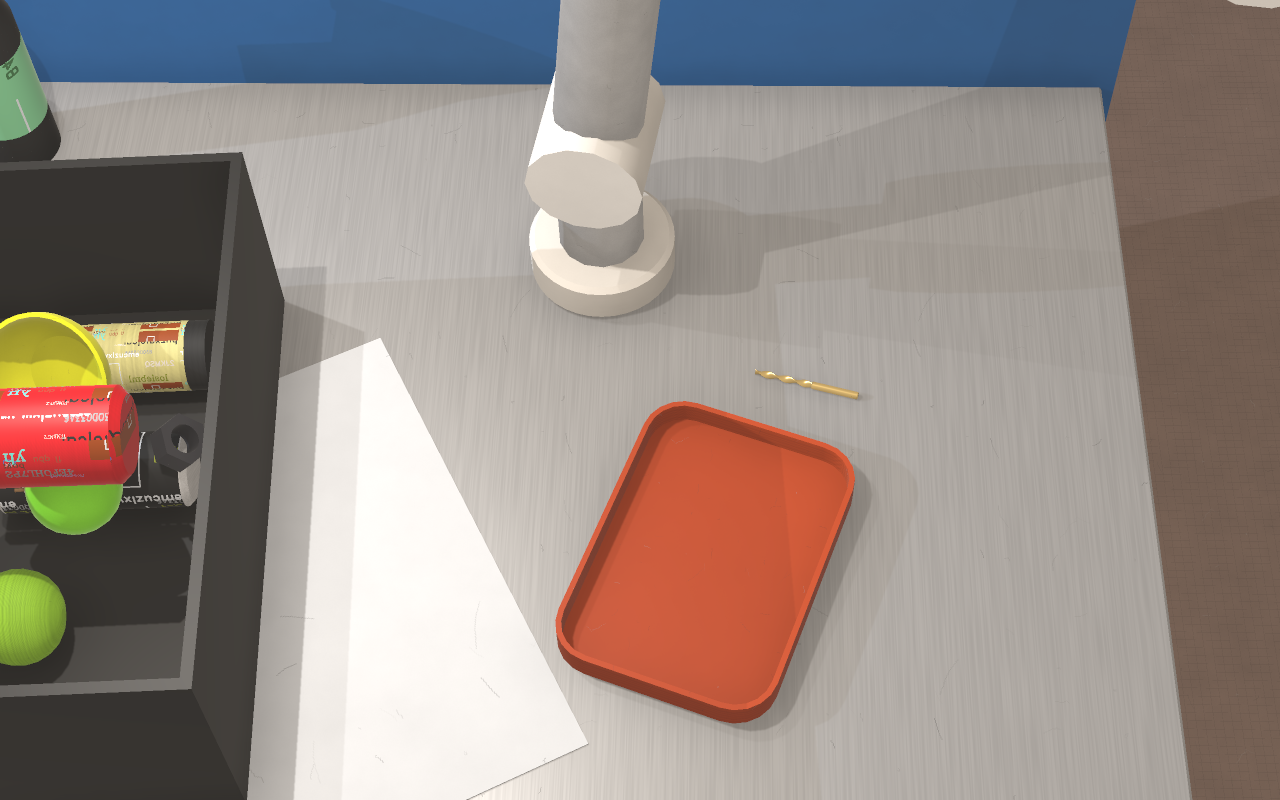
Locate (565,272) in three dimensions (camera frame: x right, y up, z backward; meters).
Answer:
(-0.054, 0.093, -1.487)

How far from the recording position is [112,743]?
1217 mm

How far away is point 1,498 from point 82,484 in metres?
0.142

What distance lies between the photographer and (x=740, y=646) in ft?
4.435

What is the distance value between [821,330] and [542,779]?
15.82 inches

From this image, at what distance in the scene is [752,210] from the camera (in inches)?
61.41

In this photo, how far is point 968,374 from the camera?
1471mm

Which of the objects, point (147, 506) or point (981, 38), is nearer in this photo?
point (147, 506)

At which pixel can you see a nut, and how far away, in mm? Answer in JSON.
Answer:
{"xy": [168, 449], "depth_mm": 1359}

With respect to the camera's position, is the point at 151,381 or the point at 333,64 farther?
the point at 333,64

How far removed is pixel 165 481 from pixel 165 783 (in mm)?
218

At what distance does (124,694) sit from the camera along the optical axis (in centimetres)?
116.2

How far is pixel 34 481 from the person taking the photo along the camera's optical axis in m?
1.265

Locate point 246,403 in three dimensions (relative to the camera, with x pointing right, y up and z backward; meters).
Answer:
(-0.263, -0.002, -1.357)

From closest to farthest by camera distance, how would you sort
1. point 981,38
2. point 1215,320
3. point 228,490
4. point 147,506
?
1. point 228,490
2. point 147,506
3. point 981,38
4. point 1215,320

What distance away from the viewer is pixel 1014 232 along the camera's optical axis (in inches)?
60.71

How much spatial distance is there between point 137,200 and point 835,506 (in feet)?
1.731

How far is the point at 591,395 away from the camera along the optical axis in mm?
1469
